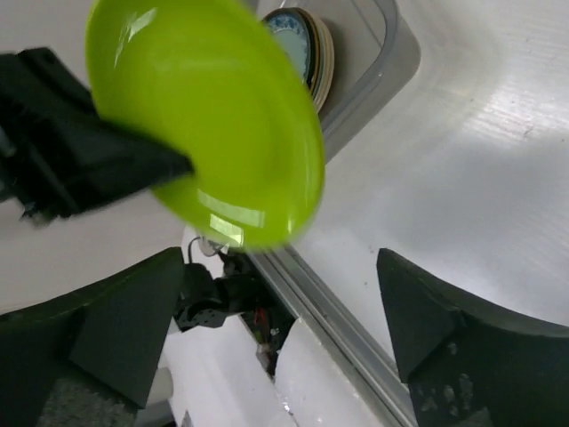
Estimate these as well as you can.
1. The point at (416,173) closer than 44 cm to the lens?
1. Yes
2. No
1
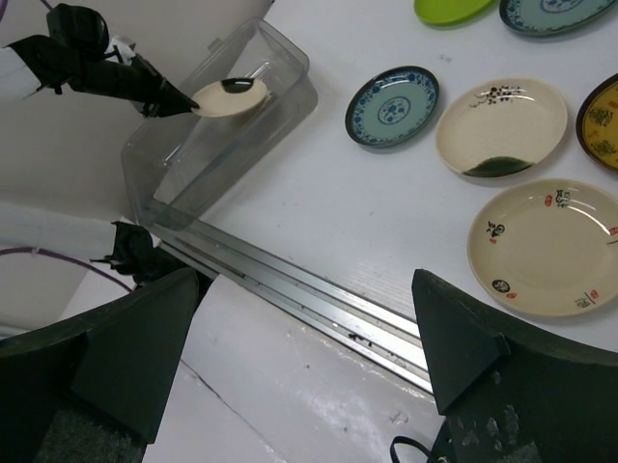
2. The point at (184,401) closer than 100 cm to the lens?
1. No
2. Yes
2
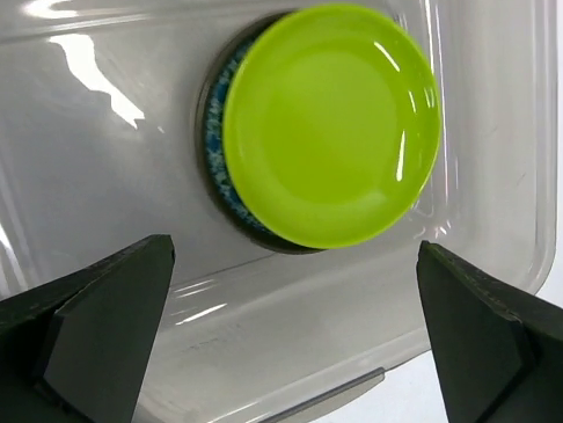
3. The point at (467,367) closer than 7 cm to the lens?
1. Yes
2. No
2
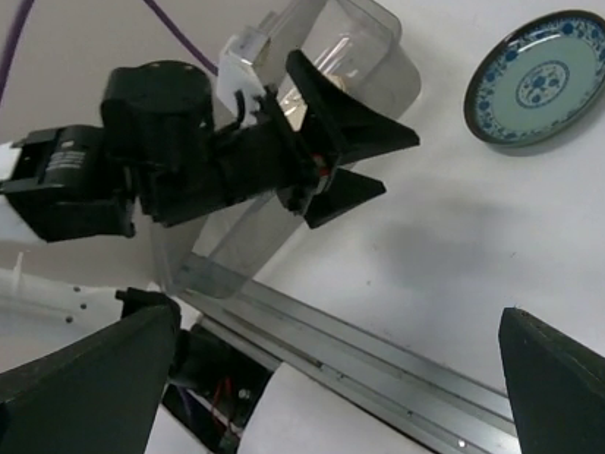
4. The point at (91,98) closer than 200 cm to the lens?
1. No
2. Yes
2
